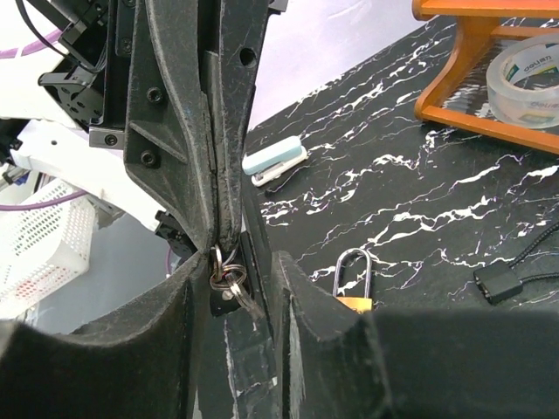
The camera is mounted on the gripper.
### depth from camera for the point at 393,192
52.5 centimeters, roughly.

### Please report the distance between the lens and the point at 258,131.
The camera is 75.4 centimeters from the point at 258,131.

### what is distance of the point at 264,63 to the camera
Its depth is about 71.7 centimeters.

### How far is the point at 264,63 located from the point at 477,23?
It comes to 35.3 centimeters.

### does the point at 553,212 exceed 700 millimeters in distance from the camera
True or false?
False

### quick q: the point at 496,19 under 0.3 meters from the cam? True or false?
False

